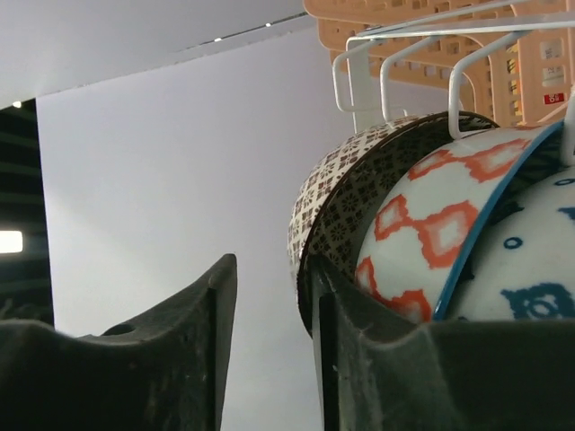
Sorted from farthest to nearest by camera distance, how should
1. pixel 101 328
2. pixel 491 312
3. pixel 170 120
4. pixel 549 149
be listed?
pixel 101 328
pixel 170 120
pixel 549 149
pixel 491 312

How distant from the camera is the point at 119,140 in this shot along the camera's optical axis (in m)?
0.696

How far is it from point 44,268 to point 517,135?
2.396 meters

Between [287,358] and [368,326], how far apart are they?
56.6 cm

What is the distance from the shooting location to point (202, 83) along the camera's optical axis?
2.085 feet

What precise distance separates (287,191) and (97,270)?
43.9cm

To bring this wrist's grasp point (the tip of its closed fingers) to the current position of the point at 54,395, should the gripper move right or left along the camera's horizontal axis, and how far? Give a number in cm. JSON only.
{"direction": "left", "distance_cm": 1.8}

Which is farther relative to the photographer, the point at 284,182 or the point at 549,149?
the point at 284,182

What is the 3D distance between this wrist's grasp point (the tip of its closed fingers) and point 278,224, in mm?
448

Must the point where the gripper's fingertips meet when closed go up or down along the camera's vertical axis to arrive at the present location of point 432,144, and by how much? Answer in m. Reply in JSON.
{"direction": "up", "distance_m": 0.047}

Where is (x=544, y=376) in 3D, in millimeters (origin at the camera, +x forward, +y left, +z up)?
(31, -23, -14)

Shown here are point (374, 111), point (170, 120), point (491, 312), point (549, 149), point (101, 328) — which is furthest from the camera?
point (101, 328)

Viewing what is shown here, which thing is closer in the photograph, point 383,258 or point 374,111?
point 383,258

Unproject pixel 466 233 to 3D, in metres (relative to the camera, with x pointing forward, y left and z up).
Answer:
(0.078, -0.040, -0.004)

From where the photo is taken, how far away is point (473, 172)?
87 mm

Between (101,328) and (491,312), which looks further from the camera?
(101,328)

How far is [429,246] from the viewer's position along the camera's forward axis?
86mm

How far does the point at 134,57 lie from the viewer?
2.054ft

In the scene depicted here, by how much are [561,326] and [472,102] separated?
0.532 meters

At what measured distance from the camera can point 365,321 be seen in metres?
0.077

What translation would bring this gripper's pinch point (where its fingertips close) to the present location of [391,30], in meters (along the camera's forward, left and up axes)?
(0.030, -0.059, 0.114)

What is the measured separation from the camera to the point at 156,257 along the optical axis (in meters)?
0.674

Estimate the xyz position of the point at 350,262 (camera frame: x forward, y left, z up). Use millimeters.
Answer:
(134, -23, -17)

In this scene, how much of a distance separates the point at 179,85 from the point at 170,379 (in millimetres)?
674

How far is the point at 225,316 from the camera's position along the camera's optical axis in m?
0.117

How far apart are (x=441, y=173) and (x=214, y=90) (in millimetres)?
600

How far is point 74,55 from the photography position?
59.2 centimetres
